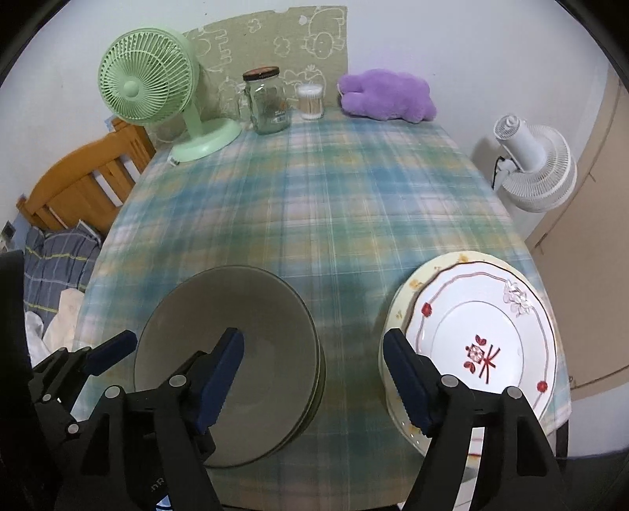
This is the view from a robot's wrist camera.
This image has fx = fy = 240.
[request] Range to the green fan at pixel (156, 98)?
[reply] around 26.3 cm
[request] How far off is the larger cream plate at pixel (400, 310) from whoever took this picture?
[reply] around 18.7 cm
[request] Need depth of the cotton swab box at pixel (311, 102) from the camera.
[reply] around 42.5 cm
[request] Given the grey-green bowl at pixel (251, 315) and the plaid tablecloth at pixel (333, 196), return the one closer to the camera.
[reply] the grey-green bowl
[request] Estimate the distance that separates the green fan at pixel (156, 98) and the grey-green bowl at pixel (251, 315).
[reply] around 39.9 cm
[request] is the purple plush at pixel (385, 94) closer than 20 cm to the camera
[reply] no
